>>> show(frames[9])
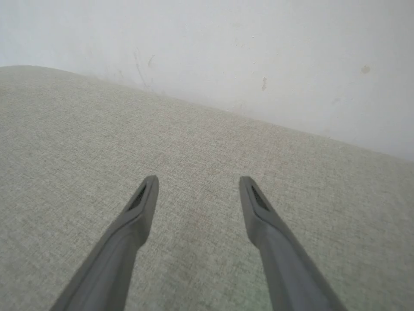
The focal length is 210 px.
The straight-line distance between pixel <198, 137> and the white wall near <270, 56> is 7.3 inches.
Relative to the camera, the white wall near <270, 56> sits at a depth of 12.3 inches.
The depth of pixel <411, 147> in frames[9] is 11.3 inches.
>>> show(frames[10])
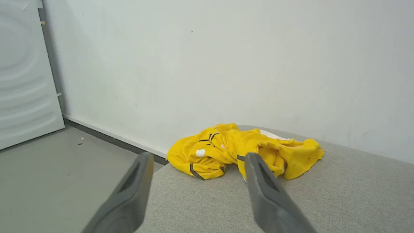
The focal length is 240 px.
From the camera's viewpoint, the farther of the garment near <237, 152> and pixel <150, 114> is pixel <150, 114>.
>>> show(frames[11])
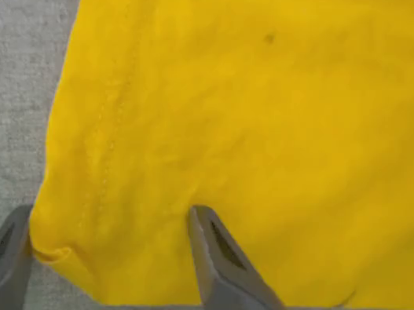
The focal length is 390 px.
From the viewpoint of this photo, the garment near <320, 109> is 5.1 inches away.
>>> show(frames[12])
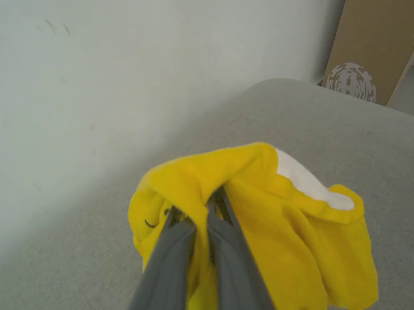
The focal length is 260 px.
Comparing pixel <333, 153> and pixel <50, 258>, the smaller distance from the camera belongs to pixel <50, 258>.
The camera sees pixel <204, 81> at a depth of 23.3 inches.
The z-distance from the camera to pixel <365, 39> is 31.8 inches.
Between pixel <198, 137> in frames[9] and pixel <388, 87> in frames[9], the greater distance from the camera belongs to pixel <388, 87> in frames[9].
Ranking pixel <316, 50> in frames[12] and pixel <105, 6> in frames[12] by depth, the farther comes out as pixel <316, 50> in frames[12].
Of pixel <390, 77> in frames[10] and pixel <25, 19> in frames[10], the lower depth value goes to pixel <390, 77> in frames[10].
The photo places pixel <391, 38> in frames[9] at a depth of 9.3 inches.
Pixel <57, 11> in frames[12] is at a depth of 12.7 inches.
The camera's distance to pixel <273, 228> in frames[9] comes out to 3.0 inches.
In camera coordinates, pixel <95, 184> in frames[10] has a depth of 39.8 inches.
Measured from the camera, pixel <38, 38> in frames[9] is 22.8 inches away.
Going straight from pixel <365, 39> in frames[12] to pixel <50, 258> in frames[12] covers 38.9 inches.
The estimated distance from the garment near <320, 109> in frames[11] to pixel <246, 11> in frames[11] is 1.5 inches.
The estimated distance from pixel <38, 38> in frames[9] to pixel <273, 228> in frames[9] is 31.7 inches.
